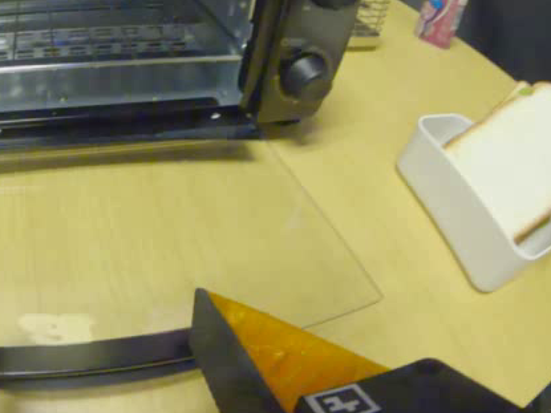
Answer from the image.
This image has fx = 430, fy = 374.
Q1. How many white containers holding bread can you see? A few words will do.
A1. Just one container

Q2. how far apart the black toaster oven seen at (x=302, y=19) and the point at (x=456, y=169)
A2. approx. 6.2 inches

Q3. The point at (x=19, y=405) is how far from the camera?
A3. approx. 5.9 inches

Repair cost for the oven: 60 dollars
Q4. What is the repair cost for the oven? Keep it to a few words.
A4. 60 dollars

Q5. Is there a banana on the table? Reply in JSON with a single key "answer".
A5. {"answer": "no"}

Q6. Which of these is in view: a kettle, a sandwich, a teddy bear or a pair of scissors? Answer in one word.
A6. Sandwich

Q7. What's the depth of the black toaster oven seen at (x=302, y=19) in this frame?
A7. approx. 9.8 inches

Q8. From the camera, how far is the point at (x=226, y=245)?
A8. approx. 9.9 inches

